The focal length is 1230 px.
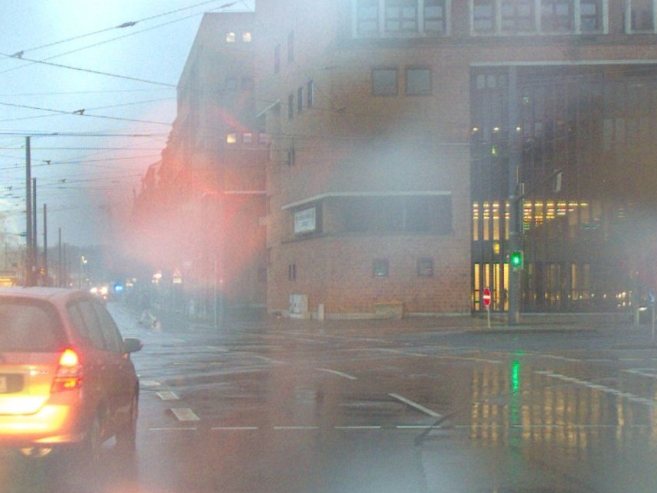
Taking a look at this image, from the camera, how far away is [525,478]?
33.0 feet

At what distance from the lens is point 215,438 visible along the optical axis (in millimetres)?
9419

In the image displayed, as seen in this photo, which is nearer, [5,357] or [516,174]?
[5,357]

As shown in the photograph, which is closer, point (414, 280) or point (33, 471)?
point (33, 471)

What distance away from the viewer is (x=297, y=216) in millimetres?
75654

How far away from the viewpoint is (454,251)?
66521 millimetres

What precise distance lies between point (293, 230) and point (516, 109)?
72.3ft

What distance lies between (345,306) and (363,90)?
1116 cm

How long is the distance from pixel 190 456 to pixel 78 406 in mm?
949

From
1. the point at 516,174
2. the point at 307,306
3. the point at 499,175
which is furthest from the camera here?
the point at 307,306

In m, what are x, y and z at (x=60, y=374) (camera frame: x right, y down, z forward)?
(-2.03, 0.93, 9.38)

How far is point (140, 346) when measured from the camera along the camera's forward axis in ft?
31.2

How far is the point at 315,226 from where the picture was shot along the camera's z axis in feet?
232

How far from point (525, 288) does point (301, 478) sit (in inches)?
2228

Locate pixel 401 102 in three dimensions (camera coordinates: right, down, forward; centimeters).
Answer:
(394, -738, 6689)

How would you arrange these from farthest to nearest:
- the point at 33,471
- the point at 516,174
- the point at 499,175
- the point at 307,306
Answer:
the point at 307,306
the point at 499,175
the point at 516,174
the point at 33,471

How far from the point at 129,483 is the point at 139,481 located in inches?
3.2

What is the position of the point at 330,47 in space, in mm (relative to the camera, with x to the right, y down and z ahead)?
(75, -10228, 67110)

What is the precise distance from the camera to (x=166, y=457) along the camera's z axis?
9357 millimetres

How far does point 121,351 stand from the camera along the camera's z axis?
9.50m

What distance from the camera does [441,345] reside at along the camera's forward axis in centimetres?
3300

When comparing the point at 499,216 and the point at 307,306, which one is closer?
the point at 499,216

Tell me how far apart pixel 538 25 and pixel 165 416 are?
59758 millimetres
